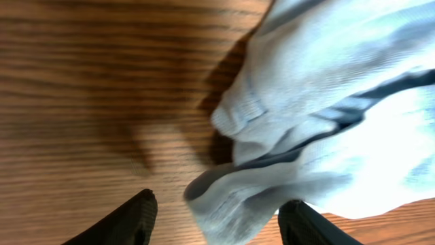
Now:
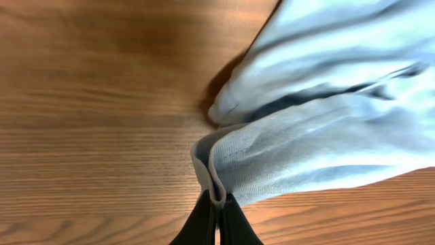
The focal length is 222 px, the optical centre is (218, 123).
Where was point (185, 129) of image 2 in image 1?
[171, 136]
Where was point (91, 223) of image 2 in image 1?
out of view
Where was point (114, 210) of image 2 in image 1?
out of view
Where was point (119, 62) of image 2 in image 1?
[47, 27]
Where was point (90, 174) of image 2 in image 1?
[29, 209]
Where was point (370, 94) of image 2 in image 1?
out of view
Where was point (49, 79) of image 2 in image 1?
out of view
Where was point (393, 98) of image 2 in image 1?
out of view
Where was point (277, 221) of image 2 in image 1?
out of view
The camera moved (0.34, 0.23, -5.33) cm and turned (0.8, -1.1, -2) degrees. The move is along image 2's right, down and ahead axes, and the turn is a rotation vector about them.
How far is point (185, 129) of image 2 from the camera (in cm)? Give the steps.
In image 1: (171, 136)
Lens distortion: small
Without the rotation = (171, 136) rotated by (-0.8, 1.1, 2) degrees = (175, 137)
Disparity in x = 175 − 185 = -10 px
Pixels from centre = 175 − 218 = -43 px
Depth = (focal length × move right − pixels from centre × move ahead) ÷ disparity = (222 × 0.34 − (-43) × (-5.33)) ÷ (-10) = (75.48 − 229.19) ÷ (-10) = -153.71 ÷ (-10) = 15.4 cm
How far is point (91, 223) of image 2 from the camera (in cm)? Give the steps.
In image 1: out of view, so can't triangulate
Depth by eye ≈ 17.9 cm
